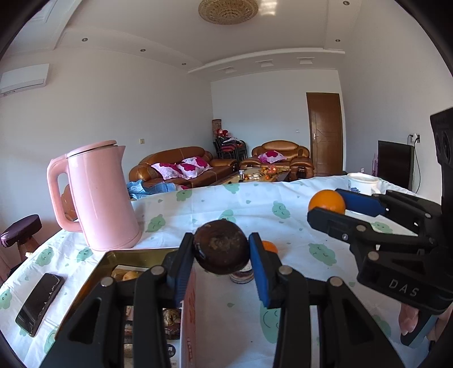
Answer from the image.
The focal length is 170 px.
Operator: How wide is the dark fruit, so I know how far to open the claw? Round it. Reply in plain English.
Robot: Around 3 cm, I'd say.
Operator: The pink kettle located at <107, 222> to the dark fruit located at <220, 244>, how far? Round it. Reply in plain English.
Robot: Roughly 30 cm.
Operator: From where this photo was taken, how far away is the orange located at <329, 199>? Round it. Reply in plain English.
Robot: That's 12 cm.
